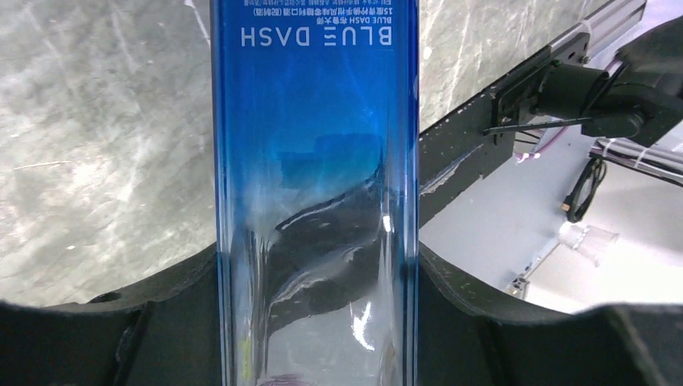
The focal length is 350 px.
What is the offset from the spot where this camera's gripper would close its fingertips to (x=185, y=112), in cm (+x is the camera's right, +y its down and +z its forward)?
(-8.5, -6.6, 5.4)

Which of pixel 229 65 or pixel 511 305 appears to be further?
pixel 229 65

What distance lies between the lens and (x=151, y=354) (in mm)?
68

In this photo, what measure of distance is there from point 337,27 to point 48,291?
0.22 meters

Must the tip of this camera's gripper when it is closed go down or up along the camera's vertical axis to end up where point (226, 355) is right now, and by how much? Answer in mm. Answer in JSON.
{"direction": "down", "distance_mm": 31}

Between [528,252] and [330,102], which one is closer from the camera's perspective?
[330,102]

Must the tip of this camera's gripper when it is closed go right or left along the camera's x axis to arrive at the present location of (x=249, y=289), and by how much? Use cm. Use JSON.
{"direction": "left", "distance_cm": 2.1}

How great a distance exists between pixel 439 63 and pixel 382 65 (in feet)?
0.82

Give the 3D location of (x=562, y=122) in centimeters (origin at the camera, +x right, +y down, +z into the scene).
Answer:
(25.4, -8.3, 39.4)

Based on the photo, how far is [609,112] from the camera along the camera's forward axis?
354mm

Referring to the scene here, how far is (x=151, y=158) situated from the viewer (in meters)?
0.20

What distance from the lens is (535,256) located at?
76.9 cm

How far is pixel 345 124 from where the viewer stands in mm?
97

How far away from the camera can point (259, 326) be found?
0.337ft

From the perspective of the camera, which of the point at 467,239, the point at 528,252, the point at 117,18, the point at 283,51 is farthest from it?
the point at 528,252

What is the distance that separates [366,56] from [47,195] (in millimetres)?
184

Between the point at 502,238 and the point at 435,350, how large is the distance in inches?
22.56

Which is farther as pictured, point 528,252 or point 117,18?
point 528,252

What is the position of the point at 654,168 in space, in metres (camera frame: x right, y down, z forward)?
(0.569, -0.049, 0.623)

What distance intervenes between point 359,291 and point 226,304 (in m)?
0.04

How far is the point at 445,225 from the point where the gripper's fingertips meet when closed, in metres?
0.33

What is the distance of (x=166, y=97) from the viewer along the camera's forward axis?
193 millimetres

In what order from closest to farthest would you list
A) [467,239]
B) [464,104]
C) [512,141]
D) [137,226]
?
1. [137,226]
2. [464,104]
3. [512,141]
4. [467,239]

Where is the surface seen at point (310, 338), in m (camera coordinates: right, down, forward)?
(-0.009, 0.043, 0.103)

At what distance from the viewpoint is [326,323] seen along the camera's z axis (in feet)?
0.34

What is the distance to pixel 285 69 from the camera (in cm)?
9.5

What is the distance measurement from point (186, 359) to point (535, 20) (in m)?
0.46
